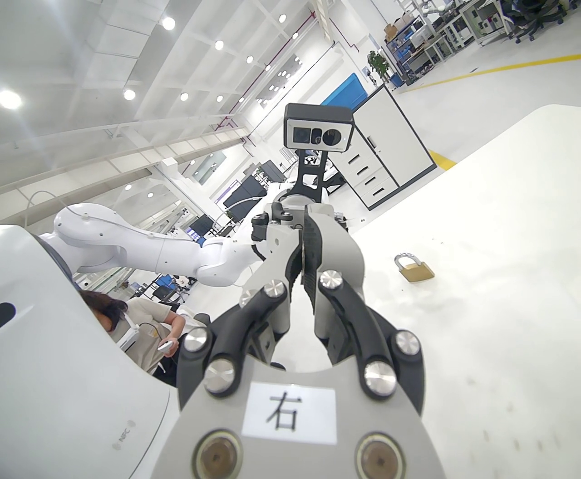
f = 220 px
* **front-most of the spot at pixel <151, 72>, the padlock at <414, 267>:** the padlock at <414, 267>
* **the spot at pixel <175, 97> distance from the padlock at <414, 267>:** 6.05 metres
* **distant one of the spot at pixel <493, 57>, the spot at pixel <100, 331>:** the spot at pixel <493, 57>
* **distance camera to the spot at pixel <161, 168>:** 5.03 metres
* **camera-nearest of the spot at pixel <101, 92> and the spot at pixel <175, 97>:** the spot at pixel <101, 92>
